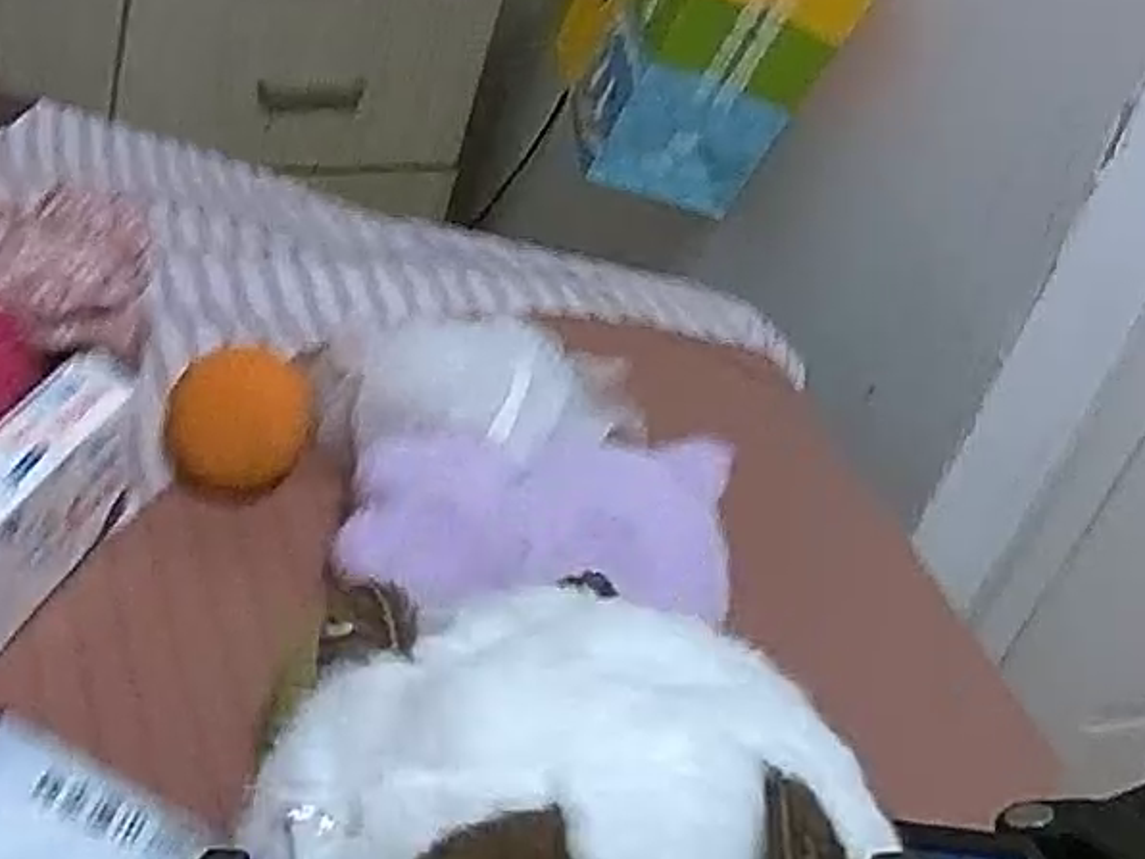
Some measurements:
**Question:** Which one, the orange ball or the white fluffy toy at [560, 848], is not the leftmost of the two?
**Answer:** the white fluffy toy

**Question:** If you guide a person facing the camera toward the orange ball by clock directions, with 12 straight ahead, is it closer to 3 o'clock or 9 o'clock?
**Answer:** 3 o'clock

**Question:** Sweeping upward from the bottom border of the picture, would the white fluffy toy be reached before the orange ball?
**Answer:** yes

